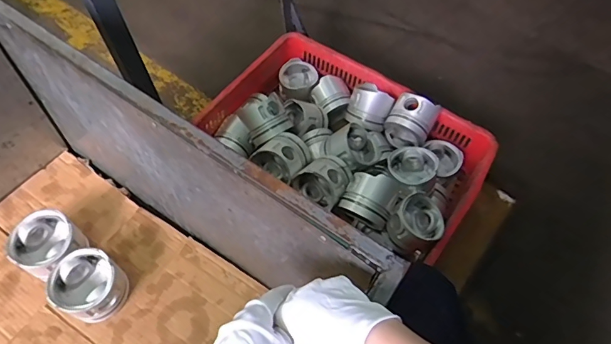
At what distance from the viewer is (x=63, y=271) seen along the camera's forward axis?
743 millimetres

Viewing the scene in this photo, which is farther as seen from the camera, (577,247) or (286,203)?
(577,247)

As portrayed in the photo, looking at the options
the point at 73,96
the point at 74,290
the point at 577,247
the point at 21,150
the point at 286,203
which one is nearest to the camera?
the point at 286,203

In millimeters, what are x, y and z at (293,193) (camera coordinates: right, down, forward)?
(-14, 24, 505)

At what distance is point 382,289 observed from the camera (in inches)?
17.75

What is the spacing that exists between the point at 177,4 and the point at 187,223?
118.1 cm

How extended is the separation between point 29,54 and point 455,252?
0.939 metres

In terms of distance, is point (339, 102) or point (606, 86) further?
point (606, 86)

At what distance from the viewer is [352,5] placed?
1840 mm

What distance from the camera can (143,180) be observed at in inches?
31.88

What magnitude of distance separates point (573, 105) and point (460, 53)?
430 mm

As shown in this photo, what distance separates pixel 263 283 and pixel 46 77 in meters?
0.499

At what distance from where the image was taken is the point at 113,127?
0.676 metres

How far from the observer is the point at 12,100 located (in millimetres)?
784

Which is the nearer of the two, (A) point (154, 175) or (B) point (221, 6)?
(A) point (154, 175)

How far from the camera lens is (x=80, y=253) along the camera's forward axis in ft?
2.487

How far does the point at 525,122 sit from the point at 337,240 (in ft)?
4.459

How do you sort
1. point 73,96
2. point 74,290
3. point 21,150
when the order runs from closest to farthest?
1. point 73,96
2. point 74,290
3. point 21,150

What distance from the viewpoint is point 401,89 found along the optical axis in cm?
112.7

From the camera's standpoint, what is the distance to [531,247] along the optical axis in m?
1.281

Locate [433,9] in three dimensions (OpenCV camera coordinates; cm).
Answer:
(50.1, -63.6, 174.5)

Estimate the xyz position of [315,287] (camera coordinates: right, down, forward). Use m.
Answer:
(0.010, 0.115, 0.445)

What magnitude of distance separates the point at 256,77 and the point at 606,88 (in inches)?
48.83
